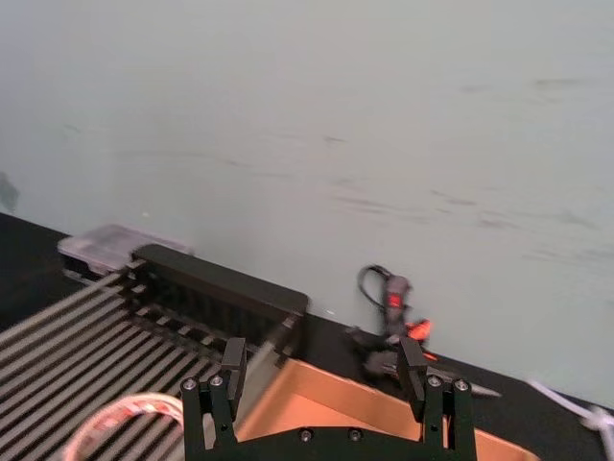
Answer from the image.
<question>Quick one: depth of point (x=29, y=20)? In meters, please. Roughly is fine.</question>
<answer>Point (x=29, y=20) sits about 0.49 m away.</answer>
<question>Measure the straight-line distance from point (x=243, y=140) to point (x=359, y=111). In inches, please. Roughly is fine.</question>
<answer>Roughly 5 in.</answer>
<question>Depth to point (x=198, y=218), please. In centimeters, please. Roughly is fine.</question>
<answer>It's roughly 50 cm from the lens.</answer>
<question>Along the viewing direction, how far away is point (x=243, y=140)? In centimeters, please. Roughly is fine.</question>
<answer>Estimated at 42 cm.</answer>
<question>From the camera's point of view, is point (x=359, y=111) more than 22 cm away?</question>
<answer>yes</answer>
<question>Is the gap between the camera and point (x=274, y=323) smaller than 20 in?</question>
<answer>yes</answer>
